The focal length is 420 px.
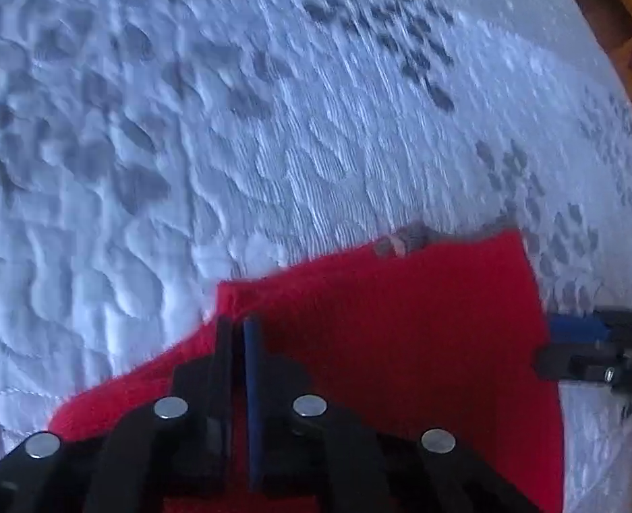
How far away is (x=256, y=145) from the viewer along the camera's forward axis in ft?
0.658

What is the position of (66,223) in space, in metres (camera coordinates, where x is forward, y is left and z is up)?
(0.138, 0.095, 0.011)

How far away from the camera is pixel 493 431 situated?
208 mm

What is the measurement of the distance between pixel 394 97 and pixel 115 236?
0.681 ft

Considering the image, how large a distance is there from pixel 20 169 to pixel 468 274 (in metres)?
0.226

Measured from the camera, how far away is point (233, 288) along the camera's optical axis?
0.501 feet

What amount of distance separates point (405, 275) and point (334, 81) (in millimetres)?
129

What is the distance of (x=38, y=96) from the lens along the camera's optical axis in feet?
0.465

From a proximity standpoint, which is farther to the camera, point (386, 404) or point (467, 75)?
point (467, 75)

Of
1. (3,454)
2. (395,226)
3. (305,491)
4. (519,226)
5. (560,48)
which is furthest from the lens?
(560,48)

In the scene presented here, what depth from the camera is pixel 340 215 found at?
0.703 ft

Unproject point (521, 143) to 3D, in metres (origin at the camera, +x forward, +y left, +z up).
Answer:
(0.338, -0.194, 0.096)

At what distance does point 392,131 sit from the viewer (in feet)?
0.839

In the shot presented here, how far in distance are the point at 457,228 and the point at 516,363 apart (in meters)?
0.093

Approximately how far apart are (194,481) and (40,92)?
0.170 meters

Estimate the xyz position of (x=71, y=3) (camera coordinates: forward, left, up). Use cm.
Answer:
(16.0, 12.4, 13.4)

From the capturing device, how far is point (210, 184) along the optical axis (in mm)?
179

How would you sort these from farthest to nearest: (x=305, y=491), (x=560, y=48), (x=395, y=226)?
(x=560, y=48)
(x=395, y=226)
(x=305, y=491)

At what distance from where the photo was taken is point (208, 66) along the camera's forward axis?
0.649ft

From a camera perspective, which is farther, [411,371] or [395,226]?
[395,226]

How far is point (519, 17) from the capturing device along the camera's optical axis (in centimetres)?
43.8

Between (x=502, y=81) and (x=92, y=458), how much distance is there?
1.400ft
